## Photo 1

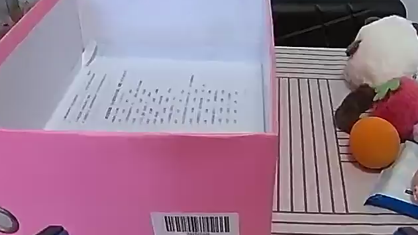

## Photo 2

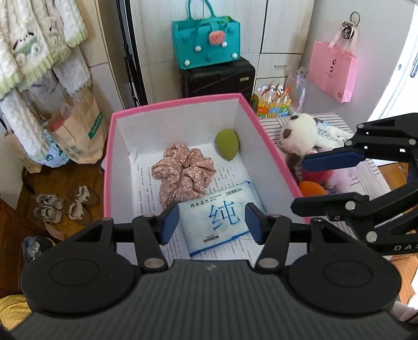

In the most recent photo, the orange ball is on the right.
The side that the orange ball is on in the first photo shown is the right.
